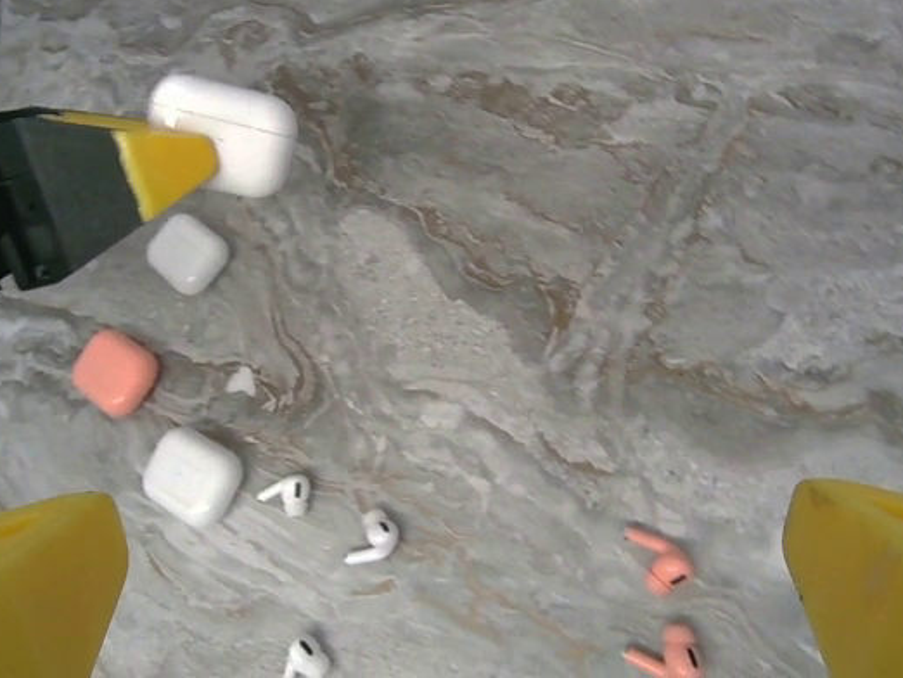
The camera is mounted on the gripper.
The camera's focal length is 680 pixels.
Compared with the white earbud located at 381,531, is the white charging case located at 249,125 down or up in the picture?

Up

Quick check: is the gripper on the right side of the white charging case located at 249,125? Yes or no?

Yes

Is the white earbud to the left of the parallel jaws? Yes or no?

Yes

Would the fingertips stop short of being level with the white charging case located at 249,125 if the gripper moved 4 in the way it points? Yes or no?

Yes

